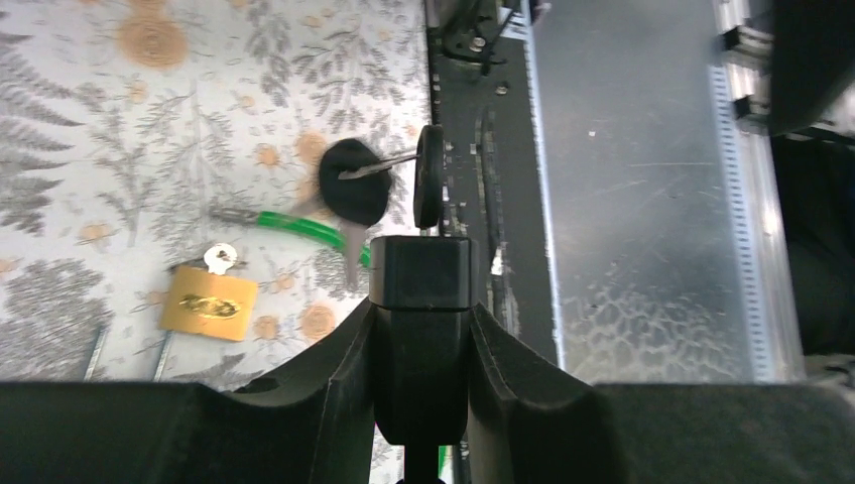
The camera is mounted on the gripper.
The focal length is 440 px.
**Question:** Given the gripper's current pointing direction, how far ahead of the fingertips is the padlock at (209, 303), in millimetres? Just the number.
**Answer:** 86

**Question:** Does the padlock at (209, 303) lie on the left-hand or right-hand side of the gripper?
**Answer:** left

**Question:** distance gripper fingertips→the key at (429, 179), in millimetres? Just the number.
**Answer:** 51

